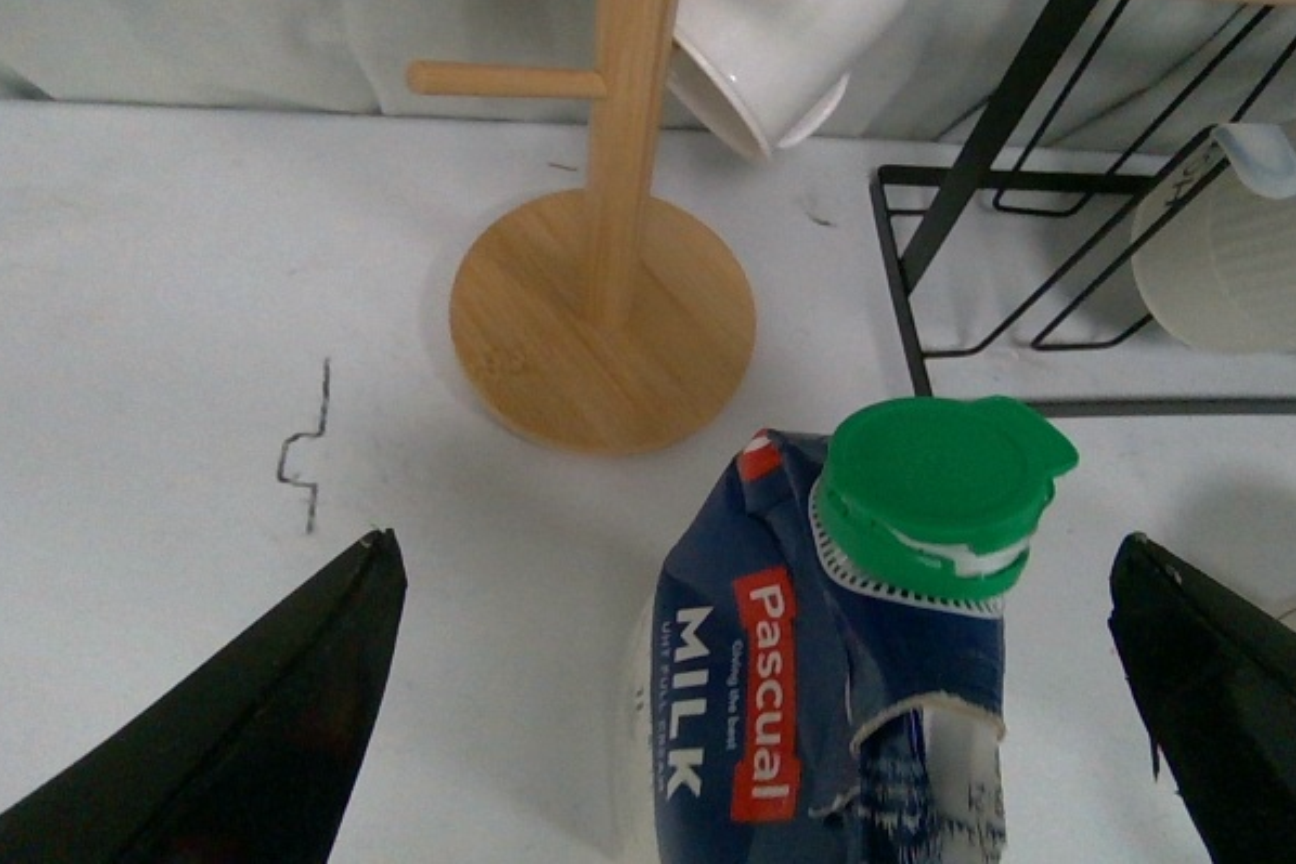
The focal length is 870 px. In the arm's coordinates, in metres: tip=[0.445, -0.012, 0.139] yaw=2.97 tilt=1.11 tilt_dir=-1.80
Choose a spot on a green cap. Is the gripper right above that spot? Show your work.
Green cap: at (941, 486)
Where the gripper would land: (638, 715)
Offset right in the image ~ 0.030 m
Offset up in the image ~ 0.011 m
Image right, in the arm's axes = (cos(yaw), sin(yaw)) = (cos(2.97), sin(2.97)) = (-0.985, 0.171)
Image up, in the arm's axes = (-sin(yaw), cos(yaw)) = (-0.171, -0.985)
Move = offset right * image right + offset up * image up = 0.030 * (-0.985, 0.171) + 0.011 * (-0.171, -0.985) = (-0.031, -0.006) m
Target = tip + move = (0.445, -0.012) + (-0.031, -0.006) = (0.414, -0.018) m
Distance to move = sqrt((-0.031)**2 + (-0.006)**2) = 0.032 m
Lined up (within 0.02 m)? 0.032 >= 0.02, so no
